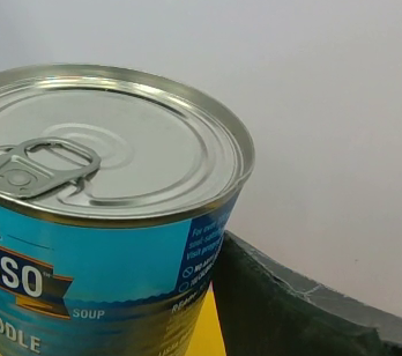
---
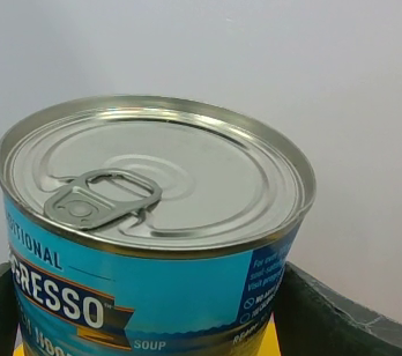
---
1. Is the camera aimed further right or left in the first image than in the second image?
Right.
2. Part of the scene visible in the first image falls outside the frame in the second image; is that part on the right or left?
Right.
